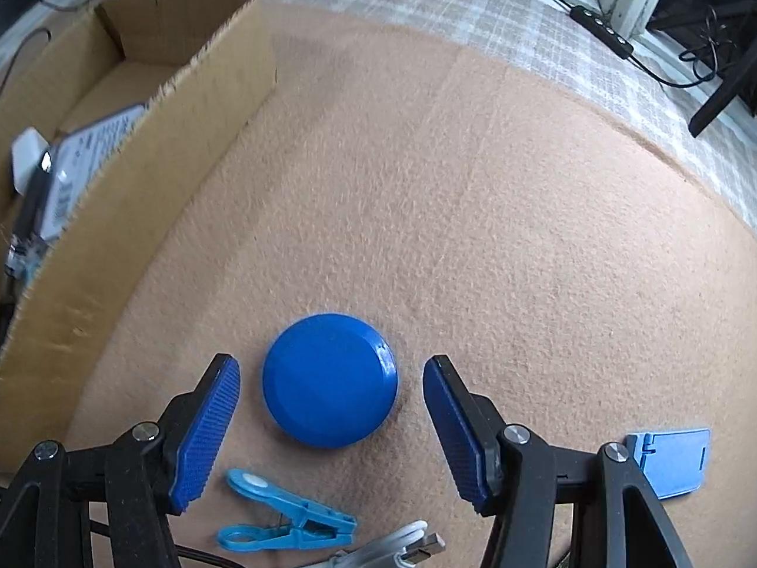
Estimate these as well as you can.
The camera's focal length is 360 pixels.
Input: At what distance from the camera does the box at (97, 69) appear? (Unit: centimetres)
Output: 21.0 centimetres
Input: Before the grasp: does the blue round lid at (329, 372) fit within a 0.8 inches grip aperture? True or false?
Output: False
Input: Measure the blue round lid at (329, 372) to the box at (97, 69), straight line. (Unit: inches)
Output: 10.9 inches
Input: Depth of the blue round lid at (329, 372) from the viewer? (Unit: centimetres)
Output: 12.7 centimetres
